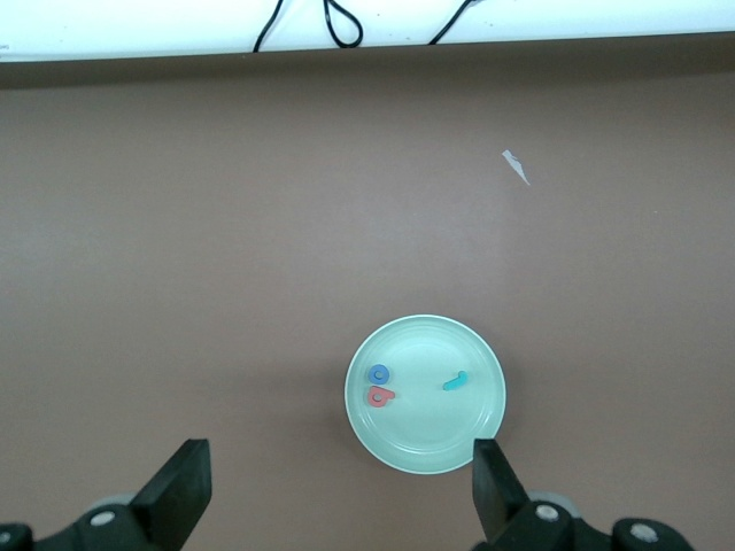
How far away along the pointing direction is the plate at (425, 385) from the gripper fingertips? ~39.6 centimetres.
Left or right: which way must the jaws travel to line up with the plate at (425, 385)? Right.
